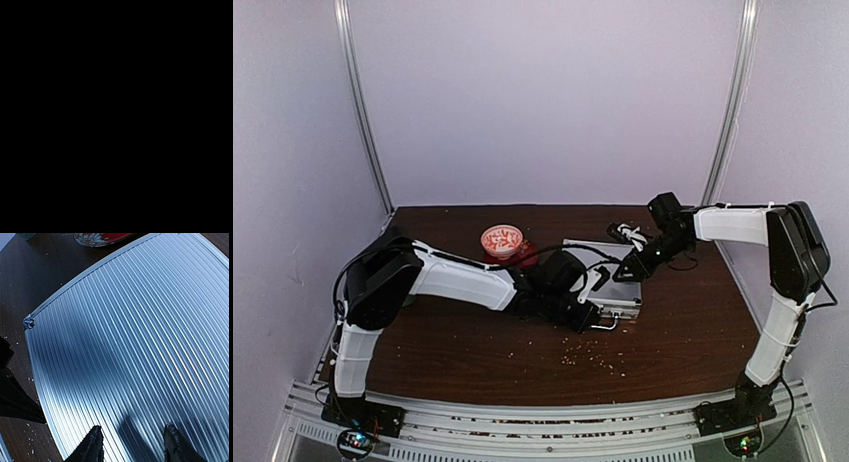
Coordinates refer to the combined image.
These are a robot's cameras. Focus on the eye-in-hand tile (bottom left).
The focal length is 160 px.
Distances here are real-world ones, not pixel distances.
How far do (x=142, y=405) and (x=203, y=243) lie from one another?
0.447ft

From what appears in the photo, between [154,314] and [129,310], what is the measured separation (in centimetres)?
1.9

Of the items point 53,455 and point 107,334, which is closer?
point 107,334

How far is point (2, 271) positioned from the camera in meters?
0.38

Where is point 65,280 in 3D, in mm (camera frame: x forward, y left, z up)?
(241, 82, 108)

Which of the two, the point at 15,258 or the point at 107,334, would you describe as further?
the point at 15,258

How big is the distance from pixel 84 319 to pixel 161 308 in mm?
60

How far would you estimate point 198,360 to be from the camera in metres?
0.09

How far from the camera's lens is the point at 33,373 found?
5.61 inches

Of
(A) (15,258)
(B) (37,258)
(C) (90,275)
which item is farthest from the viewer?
(A) (15,258)

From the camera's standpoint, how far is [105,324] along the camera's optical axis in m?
0.12

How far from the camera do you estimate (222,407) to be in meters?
0.08

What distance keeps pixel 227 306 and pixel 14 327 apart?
0.33 m

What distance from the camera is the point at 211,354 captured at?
87 mm

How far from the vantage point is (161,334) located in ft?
0.34

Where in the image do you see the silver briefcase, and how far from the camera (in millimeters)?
(157, 343), 102 millimeters

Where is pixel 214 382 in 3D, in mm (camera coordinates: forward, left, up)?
(83, -60, -22)

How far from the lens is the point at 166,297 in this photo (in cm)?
10.5
